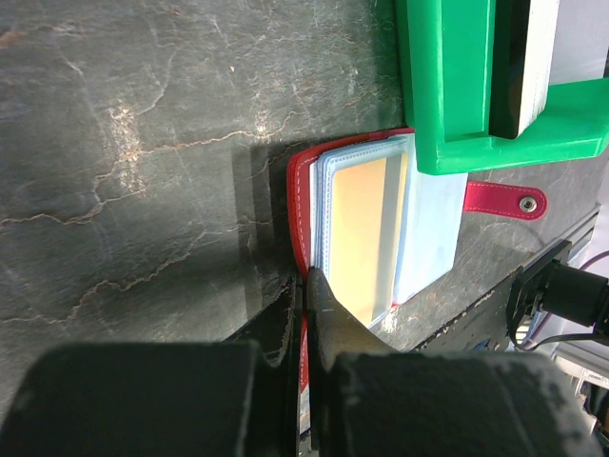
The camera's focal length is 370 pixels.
The surface at x=225, y=161 lies at roughly 4.8 inches from the camera.
Looking at the surface at x=245, y=201 and the surface at x=429, y=250, what sits nearer the lens is the surface at x=245, y=201.
Along the camera's viewing axis, the surface at x=166, y=305 is 4.8 inches out.
In camera coordinates, the surface at x=117, y=190 has a depth of 4.0 inches.
Comparing how far the surface at x=294, y=51 and the surface at x=561, y=168 are from the camera, the farther is the surface at x=561, y=168.
